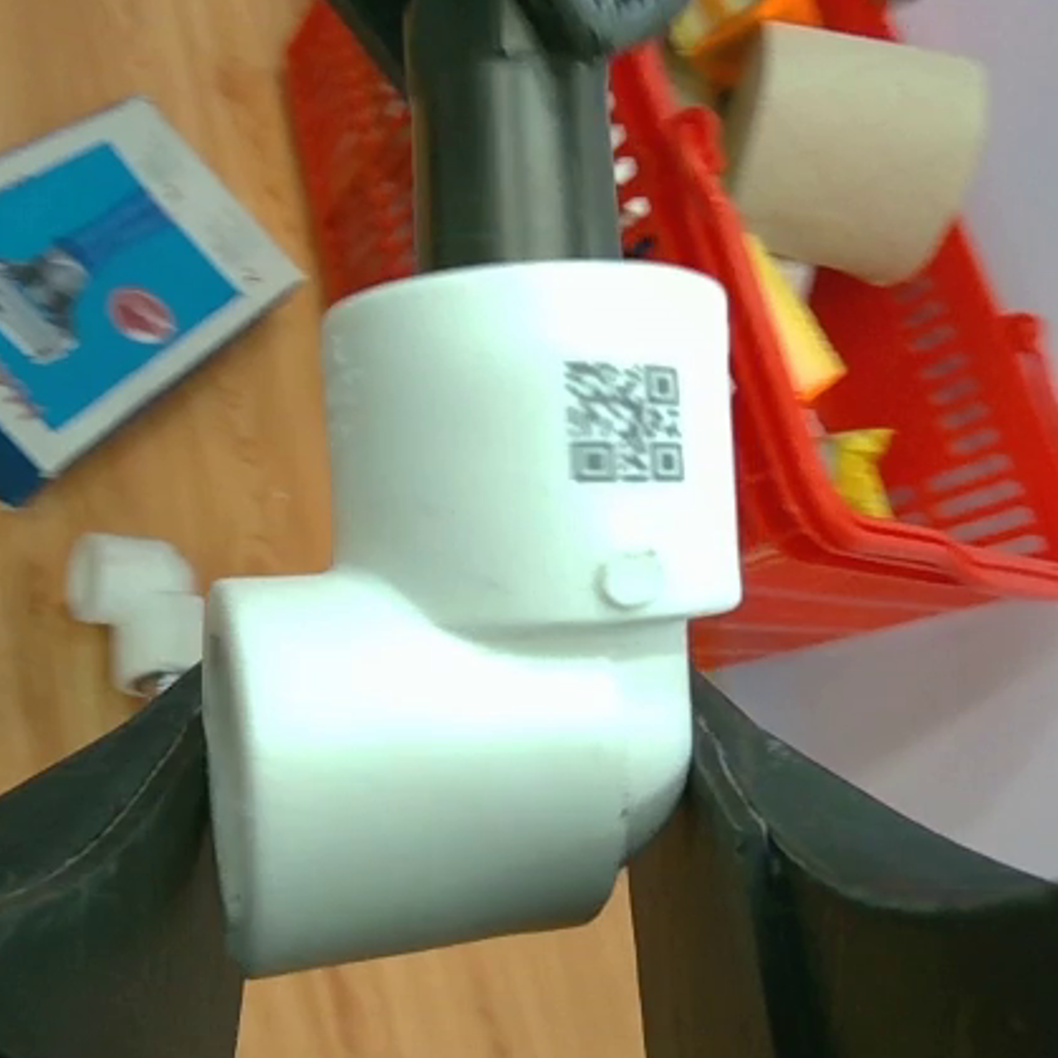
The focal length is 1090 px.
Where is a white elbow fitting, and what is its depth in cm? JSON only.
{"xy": [448, 683], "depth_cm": 9.8}
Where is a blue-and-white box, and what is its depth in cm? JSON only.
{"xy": [31, 291], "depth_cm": 42.3}
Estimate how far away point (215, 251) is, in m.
0.497
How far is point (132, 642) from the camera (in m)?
0.398
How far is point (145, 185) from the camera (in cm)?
48.3
